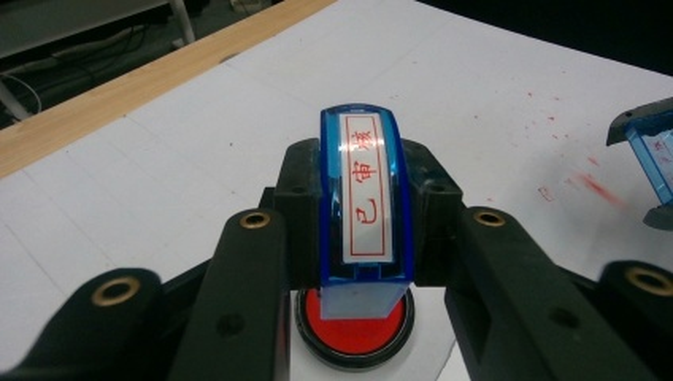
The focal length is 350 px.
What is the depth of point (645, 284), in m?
0.061
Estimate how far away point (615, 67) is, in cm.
38.9
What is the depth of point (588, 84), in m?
0.366
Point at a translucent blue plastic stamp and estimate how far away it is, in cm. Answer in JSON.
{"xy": [365, 208], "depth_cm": 8.8}
